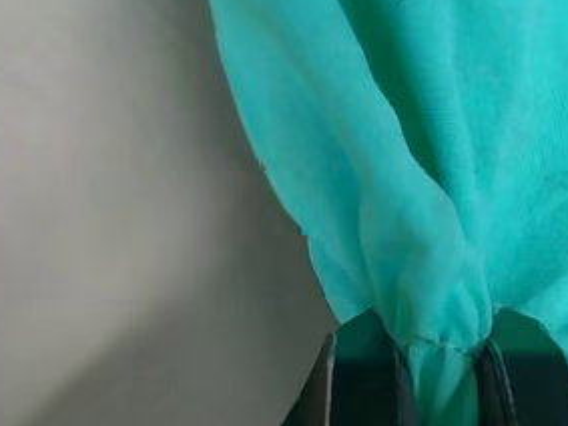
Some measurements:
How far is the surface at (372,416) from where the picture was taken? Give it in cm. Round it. about 7 cm
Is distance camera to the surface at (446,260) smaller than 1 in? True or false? false
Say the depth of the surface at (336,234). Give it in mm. about 86 mm
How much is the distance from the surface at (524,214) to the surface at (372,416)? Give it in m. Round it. about 0.04 m
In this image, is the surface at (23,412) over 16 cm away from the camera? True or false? false
